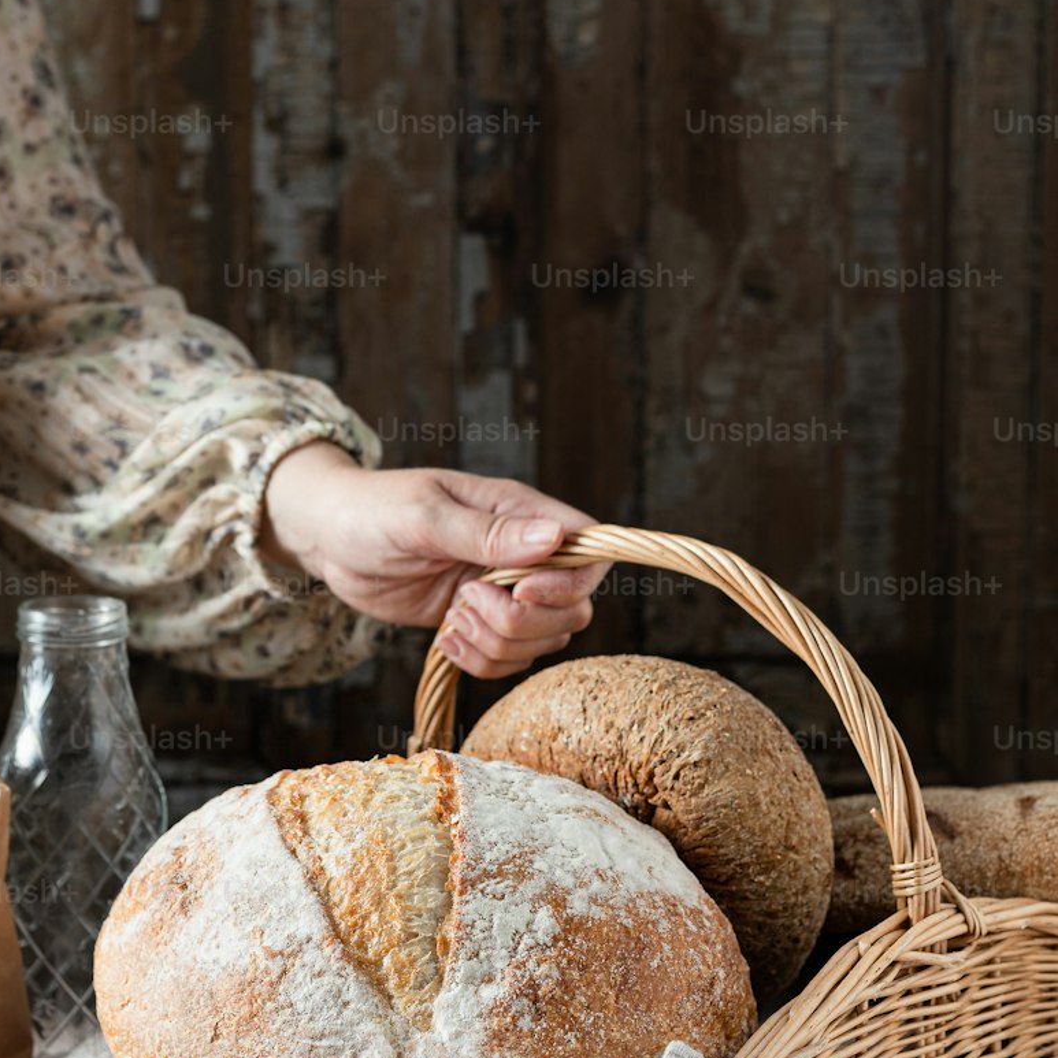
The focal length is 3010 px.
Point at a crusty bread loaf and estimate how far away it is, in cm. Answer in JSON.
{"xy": [409, 984], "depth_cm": 115.3}
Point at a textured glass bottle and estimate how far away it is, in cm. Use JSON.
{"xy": [74, 800], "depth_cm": 138.3}
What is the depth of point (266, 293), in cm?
197.0
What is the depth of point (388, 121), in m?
1.949
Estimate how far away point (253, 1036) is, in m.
1.154
